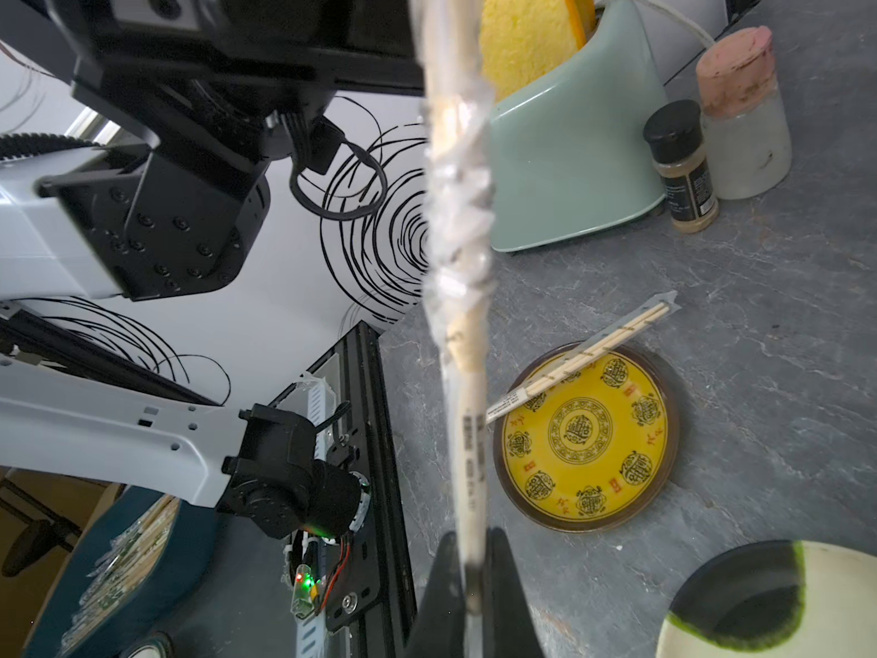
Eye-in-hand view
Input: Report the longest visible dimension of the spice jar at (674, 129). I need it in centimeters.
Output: The longest visible dimension of the spice jar at (674, 129) is 10.8 cm.
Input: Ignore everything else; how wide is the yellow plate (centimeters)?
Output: The width of the yellow plate is 14.0 cm.
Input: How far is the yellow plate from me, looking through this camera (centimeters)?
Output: Measured from the camera, the yellow plate is 30.2 cm away.
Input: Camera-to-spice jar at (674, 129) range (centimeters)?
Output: The spice jar at (674, 129) appears at a camera distance of 28.8 cm.
